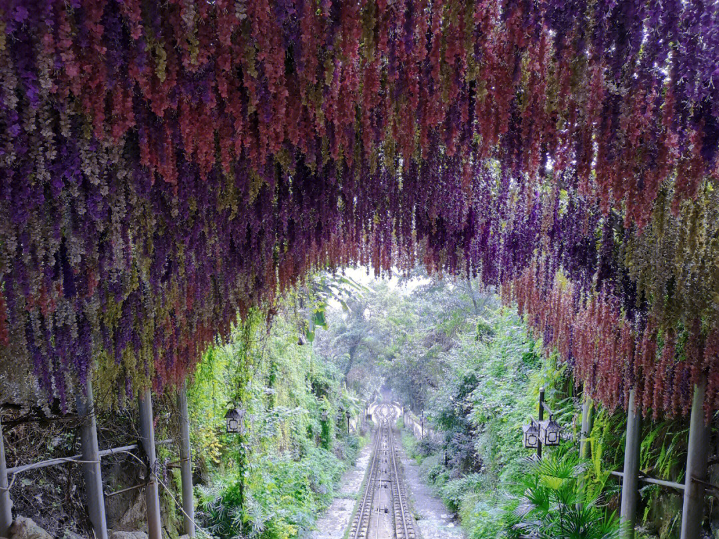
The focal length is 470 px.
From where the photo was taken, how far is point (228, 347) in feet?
23.9

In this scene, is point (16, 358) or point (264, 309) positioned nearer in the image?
point (16, 358)

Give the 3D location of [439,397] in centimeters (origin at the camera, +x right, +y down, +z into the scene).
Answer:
(250, 399, 1463)

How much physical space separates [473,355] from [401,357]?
8537 millimetres

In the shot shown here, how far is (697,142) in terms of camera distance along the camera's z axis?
1747 mm

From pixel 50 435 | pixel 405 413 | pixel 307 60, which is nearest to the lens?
pixel 307 60

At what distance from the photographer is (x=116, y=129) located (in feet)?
5.68

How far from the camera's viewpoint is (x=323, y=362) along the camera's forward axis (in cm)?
1584

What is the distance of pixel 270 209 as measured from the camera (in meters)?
2.96

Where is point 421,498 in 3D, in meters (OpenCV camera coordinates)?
(1.77, 6.49, 13.34)

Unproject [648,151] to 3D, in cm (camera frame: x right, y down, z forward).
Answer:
(113, -46, 184)

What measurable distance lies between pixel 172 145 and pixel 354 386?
26.6 metres

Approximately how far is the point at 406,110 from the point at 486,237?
182 cm

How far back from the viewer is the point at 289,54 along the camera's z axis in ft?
6.70

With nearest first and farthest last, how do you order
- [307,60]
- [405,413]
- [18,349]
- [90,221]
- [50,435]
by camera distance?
1. [307,60]
2. [90,221]
3. [18,349]
4. [50,435]
5. [405,413]

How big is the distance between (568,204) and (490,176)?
64 cm

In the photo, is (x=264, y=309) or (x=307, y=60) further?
(x=264, y=309)

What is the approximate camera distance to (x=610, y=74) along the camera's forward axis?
5.74ft

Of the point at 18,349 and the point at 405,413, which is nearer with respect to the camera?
the point at 18,349

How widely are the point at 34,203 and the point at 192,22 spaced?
121 centimetres

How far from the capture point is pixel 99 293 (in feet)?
9.98

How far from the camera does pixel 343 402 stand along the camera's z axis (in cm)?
1859

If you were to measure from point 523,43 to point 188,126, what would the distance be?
1.29 metres
